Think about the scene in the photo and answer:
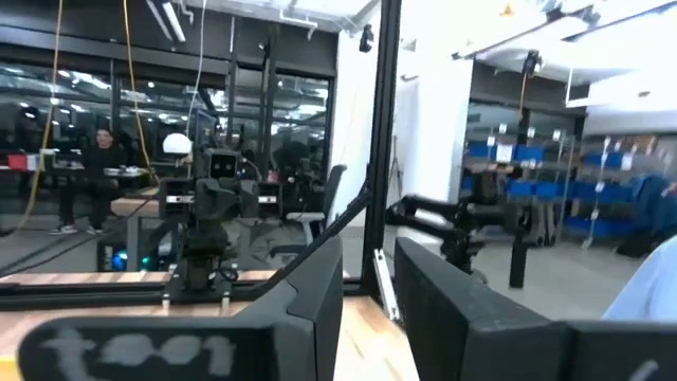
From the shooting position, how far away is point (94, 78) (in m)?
3.759

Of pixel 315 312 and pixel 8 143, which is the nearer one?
pixel 315 312

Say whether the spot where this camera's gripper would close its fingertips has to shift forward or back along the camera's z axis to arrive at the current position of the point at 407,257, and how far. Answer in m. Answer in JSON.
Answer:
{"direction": "back", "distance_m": 0.020}

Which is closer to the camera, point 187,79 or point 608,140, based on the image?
point 187,79

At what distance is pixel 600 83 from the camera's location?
4.803m

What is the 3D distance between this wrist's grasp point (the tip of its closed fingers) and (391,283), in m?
0.691

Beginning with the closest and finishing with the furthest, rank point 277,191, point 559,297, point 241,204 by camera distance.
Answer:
point 241,204 → point 277,191 → point 559,297

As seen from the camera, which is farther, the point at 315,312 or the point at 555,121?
the point at 555,121

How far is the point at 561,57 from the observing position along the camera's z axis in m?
4.420

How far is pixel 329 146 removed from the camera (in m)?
4.286

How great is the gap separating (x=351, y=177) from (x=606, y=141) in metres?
3.756

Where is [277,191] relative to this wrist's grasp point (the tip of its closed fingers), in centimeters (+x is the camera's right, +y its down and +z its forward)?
(-12.0, -2.3, 48.2)

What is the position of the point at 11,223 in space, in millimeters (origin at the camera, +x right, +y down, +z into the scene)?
(-3682, 338, 3778)

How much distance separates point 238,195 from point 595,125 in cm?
588.5

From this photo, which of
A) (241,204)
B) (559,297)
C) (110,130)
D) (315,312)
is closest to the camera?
(315,312)

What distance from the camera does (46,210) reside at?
382.5 cm

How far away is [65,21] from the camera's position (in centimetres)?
364.5

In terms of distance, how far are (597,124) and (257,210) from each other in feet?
19.302

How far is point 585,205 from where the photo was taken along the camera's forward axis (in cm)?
507.3

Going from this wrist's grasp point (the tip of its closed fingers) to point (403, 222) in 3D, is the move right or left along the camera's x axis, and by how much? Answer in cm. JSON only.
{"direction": "right", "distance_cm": 17.4}

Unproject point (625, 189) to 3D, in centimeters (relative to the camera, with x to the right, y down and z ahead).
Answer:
(412.6, -5.2, 491.6)

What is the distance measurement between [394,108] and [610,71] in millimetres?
5352

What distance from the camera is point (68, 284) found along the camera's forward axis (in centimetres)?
69.7

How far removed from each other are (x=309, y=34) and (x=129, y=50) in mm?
2030

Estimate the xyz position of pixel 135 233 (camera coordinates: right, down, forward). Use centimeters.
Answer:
(-116.6, 22.6, 192.8)

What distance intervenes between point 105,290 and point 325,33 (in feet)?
13.477

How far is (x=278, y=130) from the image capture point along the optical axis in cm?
426.5
